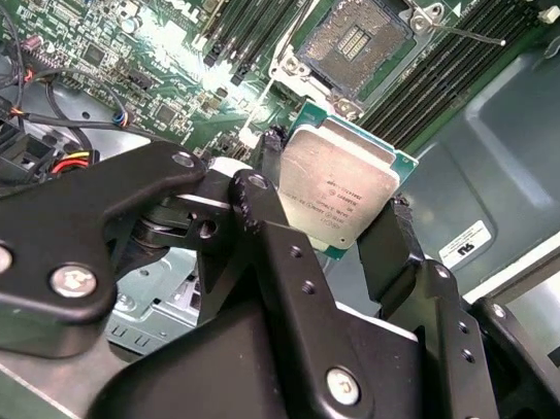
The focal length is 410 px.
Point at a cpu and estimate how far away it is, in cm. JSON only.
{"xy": [338, 183], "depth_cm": 14.4}
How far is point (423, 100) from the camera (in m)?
0.286
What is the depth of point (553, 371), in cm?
10.0
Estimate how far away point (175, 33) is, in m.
0.264
